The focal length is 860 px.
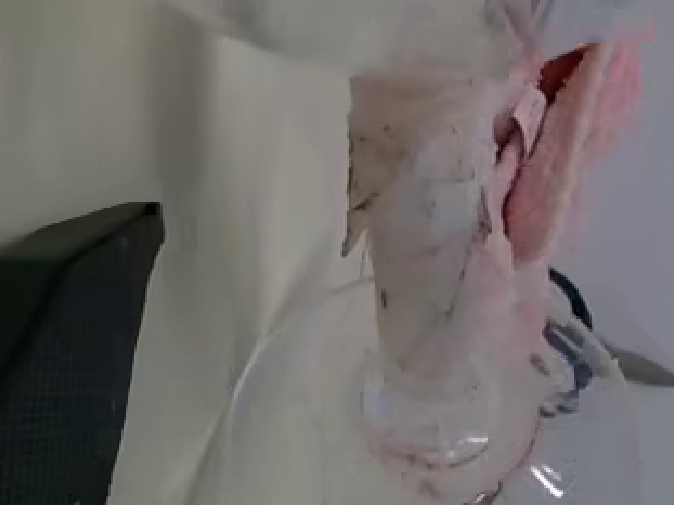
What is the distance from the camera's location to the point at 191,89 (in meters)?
0.121

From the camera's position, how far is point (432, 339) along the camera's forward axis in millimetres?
102

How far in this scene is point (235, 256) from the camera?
15.0 cm

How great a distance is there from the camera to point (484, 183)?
0.090 metres

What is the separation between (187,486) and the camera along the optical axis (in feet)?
0.494

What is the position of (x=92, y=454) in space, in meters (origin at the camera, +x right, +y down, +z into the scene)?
(-0.023, 0.019, 0.084)

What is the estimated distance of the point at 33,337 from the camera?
7.1 centimetres

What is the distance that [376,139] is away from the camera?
0.084m

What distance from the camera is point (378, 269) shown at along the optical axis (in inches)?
3.69

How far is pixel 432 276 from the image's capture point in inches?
3.67
